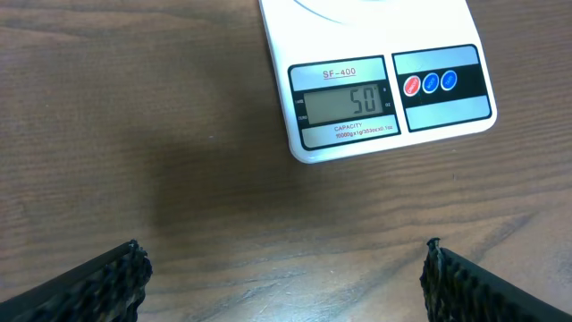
real distance the spot at pixel <31, 21> to the spot at pixel <275, 85> (m) = 0.166
estimated depth of the spot at pixel <31, 21> (m) = 0.190
measured depth of the spot at pixel <398, 111> (m) = 0.194
